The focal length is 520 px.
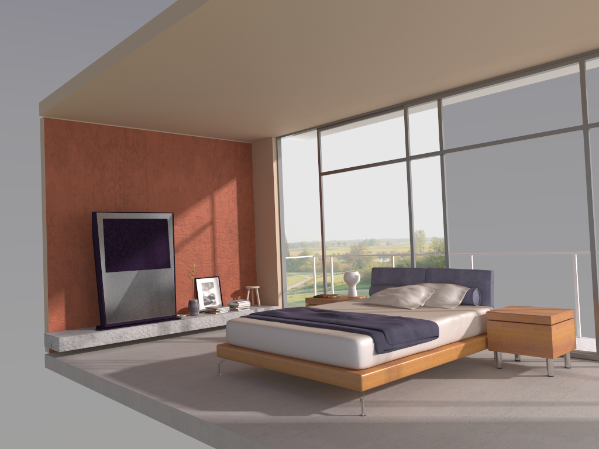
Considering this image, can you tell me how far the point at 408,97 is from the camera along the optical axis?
22.2ft

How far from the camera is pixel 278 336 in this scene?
468cm

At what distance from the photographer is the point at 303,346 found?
4.43 m

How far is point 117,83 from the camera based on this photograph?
18.8 feet

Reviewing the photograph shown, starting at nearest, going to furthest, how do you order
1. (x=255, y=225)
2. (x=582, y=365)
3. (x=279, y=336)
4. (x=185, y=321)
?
(x=279, y=336)
(x=582, y=365)
(x=185, y=321)
(x=255, y=225)

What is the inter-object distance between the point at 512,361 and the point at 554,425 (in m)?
1.92

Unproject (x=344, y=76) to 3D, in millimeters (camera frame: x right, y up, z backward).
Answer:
(500, 1651, -5800)

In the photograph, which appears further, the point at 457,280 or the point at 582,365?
the point at 457,280

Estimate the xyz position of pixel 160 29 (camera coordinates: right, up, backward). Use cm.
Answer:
(-119, 167, -443)

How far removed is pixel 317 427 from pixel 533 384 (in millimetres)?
2099

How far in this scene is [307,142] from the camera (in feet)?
85.3

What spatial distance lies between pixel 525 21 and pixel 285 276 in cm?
558

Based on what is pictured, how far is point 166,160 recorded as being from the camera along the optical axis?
8.16 meters

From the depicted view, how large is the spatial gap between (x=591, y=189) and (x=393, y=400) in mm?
3038

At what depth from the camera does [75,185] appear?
23.6 feet

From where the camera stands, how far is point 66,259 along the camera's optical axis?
23.2ft

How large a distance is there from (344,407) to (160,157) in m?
5.33

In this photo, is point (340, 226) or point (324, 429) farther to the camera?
point (340, 226)

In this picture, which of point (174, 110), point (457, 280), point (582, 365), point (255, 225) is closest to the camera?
point (582, 365)

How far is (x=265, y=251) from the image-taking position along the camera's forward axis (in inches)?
356

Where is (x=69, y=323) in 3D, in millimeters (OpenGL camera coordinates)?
(-3124, -1346, -7041)

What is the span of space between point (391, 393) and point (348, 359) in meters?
0.68

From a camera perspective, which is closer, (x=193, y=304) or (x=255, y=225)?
(x=193, y=304)
